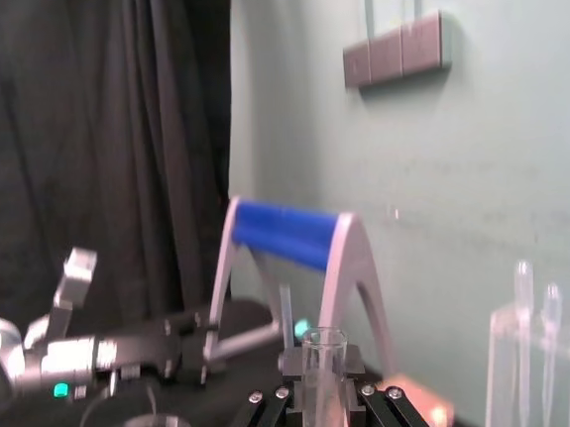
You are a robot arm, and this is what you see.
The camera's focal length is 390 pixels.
[request] What is the depth value of the spot at pixel (40, 169)?
[reply] 114 cm
[request] whats closer to the camera the spot at pixel (194, 286) or the spot at pixel (226, 144)
[reply] the spot at pixel (194, 286)
[request] Between the spot at pixel (40, 169) and the spot at pixel (528, 194), how far is it?
[reply] 122 cm
